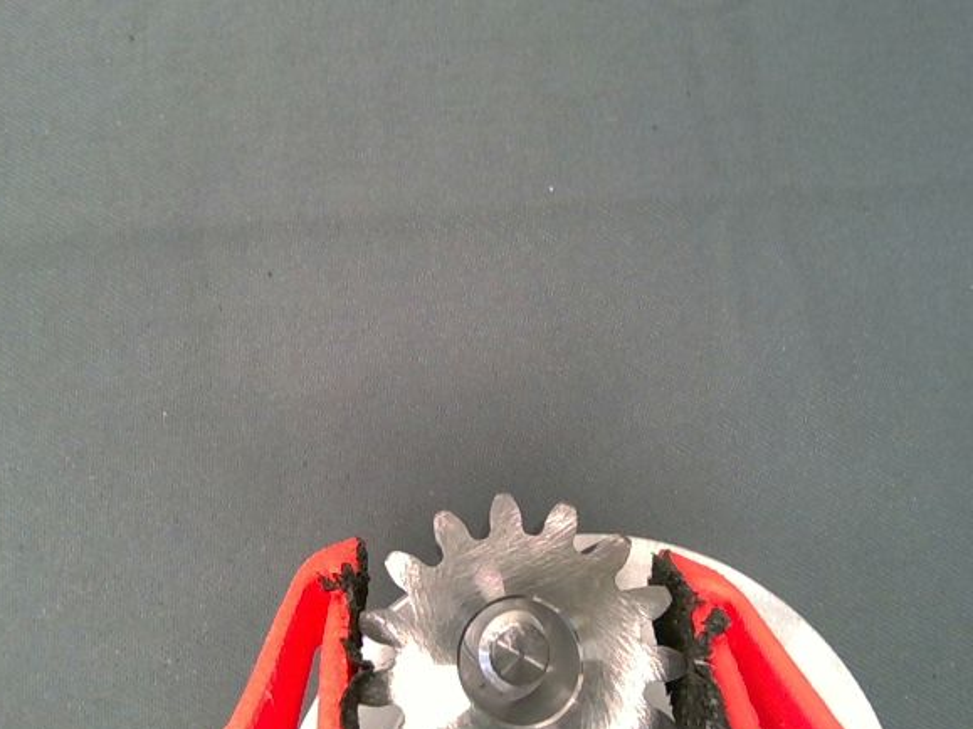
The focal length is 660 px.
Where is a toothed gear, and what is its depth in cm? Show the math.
Location: (523, 714)
Edges: (394, 650), (666, 650)
Size in the image = 666 - 394 = 272 px
Real size: about 3.4 cm
Distance from the camera = focal length * real size / size in the image = 660 * 3.4 / 272 = 8.2 cm
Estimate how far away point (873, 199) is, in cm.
16.6
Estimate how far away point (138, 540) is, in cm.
14.2
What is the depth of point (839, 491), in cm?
15.4
